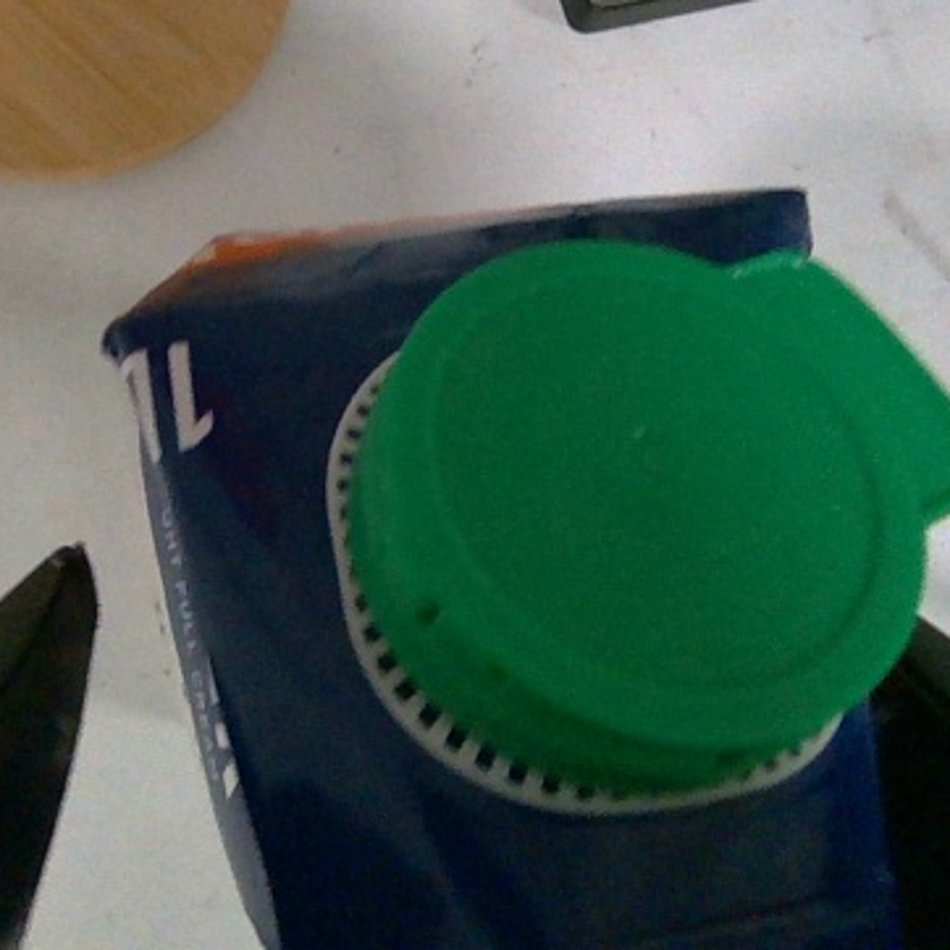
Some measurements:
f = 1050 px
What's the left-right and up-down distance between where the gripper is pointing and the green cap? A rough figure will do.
9mm right, 33mm up.

